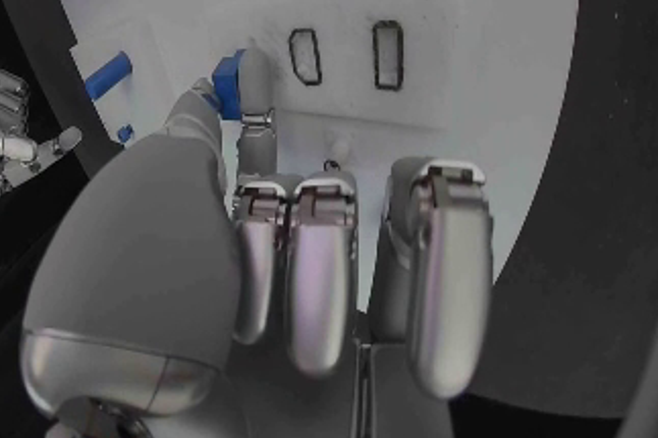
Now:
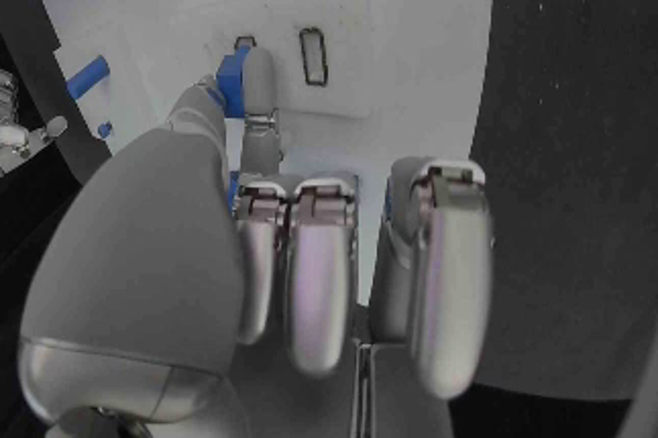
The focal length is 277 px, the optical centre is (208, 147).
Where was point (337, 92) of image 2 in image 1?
[413, 98]
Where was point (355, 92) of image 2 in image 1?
[432, 100]
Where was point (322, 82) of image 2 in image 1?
[395, 86]
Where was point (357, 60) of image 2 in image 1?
[438, 61]
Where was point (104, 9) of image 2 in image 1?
[128, 0]
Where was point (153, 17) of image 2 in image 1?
[186, 7]
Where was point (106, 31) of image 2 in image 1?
[131, 24]
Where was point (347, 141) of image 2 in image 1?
[412, 155]
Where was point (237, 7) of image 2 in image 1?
out of view
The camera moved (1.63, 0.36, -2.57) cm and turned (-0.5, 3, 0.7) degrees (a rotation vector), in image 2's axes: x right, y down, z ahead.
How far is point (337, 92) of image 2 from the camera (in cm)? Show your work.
Match in image 1: (413, 98)
Lens distortion: too large to triangulate
Depth ≈ 12.8 cm
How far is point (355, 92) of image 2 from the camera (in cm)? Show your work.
Match in image 1: (432, 100)
Lens distortion: too large to triangulate
Depth ≈ 12.2 cm
